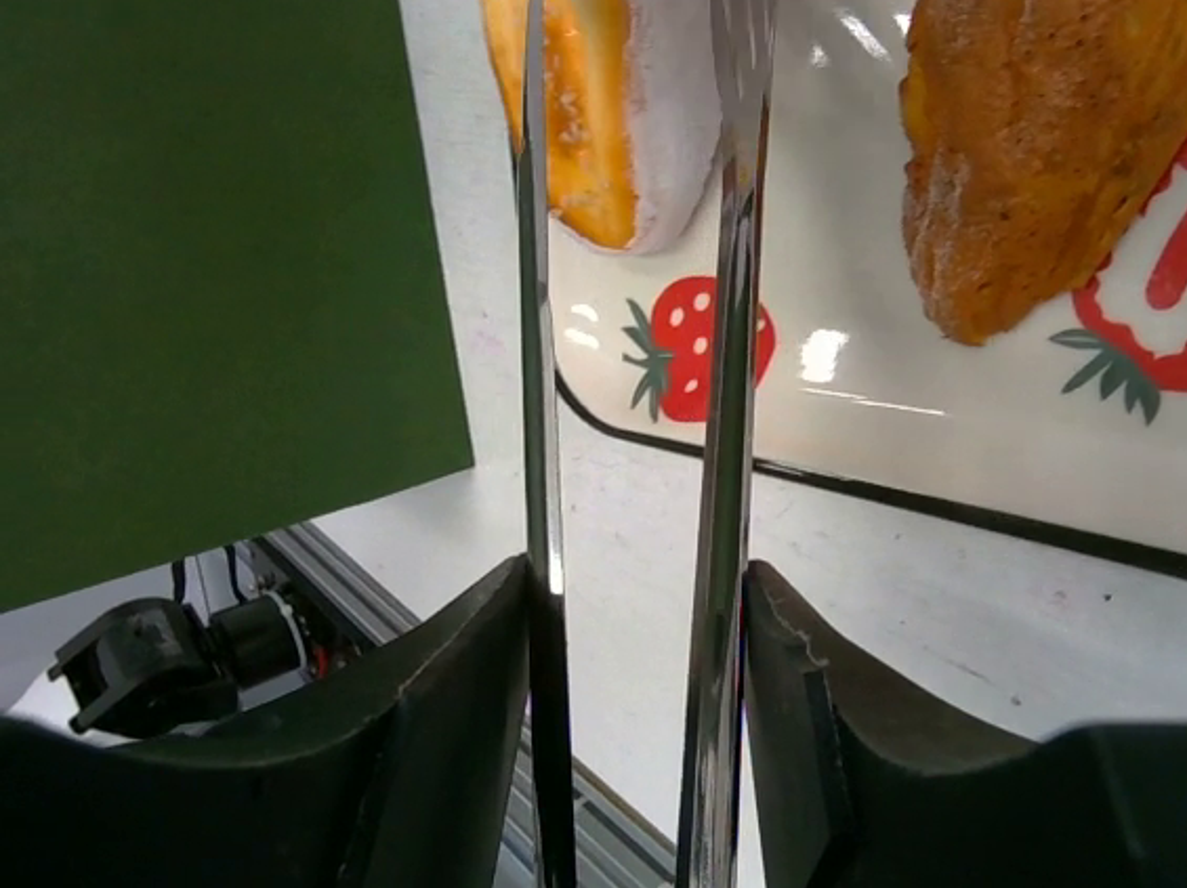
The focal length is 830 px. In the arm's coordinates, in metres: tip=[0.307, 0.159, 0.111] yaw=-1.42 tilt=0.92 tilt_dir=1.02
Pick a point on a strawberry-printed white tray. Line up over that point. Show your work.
Strawberry-printed white tray: pixel (1156, 420)
Where the gripper would land: (916, 461)
Gap right in the picture ≈ 0.054 m
Gap up in the picture ≈ 0.021 m
Picture right, in the arm's axes = (cos(yaw), sin(yaw)) = (cos(-1.42), sin(-1.42)) = (0.150, -0.989)
Picture up, in the arm's axes = (-sin(yaw), cos(yaw)) = (0.989, 0.150)
Move = gap right * picture right + gap up * picture up = 0.054 * (0.150, -0.989) + 0.021 * (0.989, 0.150) = (0.029, -0.050) m
Target = tip + move = (0.307, 0.159) + (0.029, -0.050) = (0.336, 0.109) m
Length of the move = sqrt(0.029^2 + (-0.050)^2) = 0.058 m
Lined up before the move (within 0.02 m)? 0.058 >= 0.02, so no
